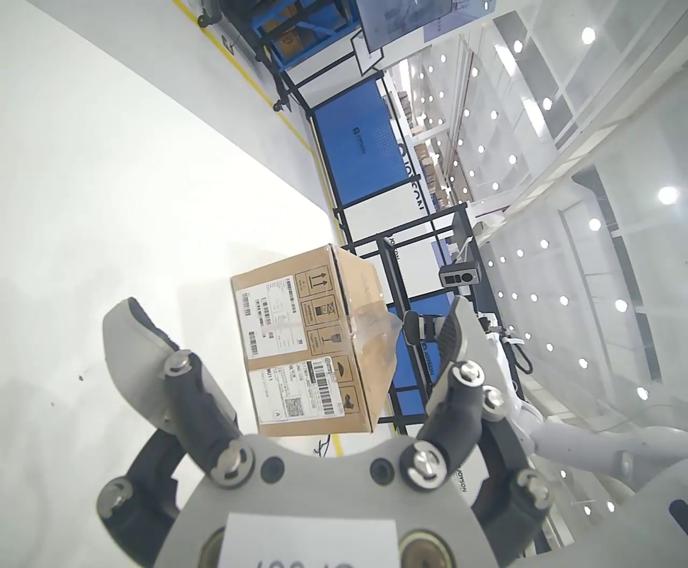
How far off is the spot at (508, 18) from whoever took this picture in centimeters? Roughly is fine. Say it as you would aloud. three hundred thirty-one centimetres
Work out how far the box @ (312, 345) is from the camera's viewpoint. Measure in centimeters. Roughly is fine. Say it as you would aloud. thirty-three centimetres
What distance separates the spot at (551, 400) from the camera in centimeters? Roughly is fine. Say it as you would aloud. five hundred three centimetres
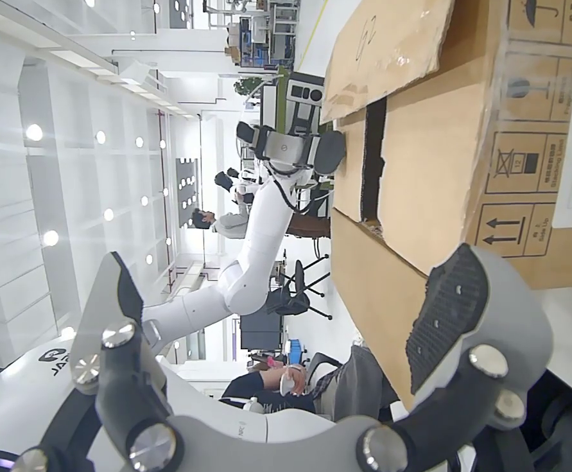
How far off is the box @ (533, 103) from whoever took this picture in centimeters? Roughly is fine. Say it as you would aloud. fifteen centimetres
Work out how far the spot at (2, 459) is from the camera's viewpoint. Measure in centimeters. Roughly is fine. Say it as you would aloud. thirty-one centimetres
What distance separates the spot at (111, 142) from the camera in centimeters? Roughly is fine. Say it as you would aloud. five hundred eighty-five centimetres
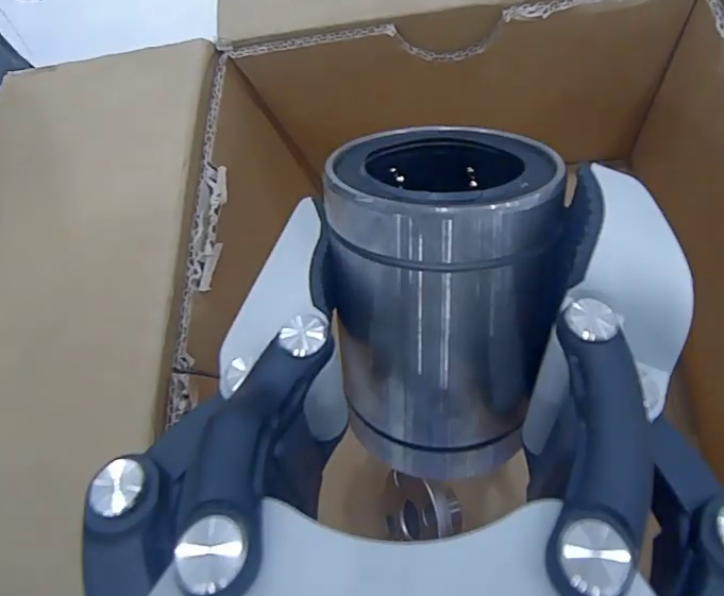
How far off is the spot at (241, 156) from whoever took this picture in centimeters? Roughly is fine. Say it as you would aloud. twenty-five centimetres
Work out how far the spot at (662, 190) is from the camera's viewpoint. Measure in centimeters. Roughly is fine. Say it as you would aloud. twenty-seven centimetres
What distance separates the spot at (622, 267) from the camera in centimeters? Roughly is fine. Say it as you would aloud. eight centimetres
